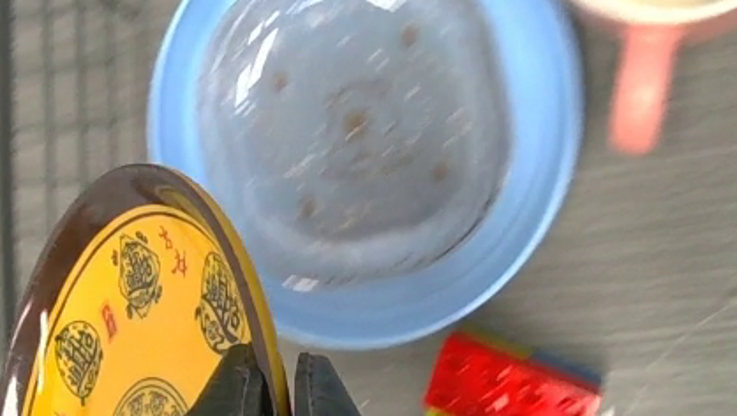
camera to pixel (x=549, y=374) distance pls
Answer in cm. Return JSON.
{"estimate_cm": 30.5}
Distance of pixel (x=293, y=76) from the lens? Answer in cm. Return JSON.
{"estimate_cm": 37.0}
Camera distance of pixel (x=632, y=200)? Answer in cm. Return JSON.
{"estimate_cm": 32.5}
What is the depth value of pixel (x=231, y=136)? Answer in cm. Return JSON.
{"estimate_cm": 37.6}
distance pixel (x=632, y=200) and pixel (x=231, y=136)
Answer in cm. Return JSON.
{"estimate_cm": 18.5}
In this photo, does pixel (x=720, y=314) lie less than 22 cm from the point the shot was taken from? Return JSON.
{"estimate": false}
